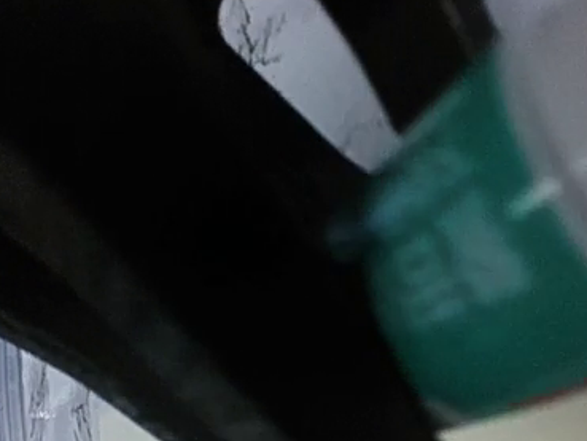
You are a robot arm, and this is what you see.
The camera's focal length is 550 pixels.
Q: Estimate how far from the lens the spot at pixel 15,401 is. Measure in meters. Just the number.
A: 0.253
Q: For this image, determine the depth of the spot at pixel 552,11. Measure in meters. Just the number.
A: 0.086
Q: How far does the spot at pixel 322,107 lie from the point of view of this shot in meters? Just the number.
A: 0.123
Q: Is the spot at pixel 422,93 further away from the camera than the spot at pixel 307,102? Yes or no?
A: no
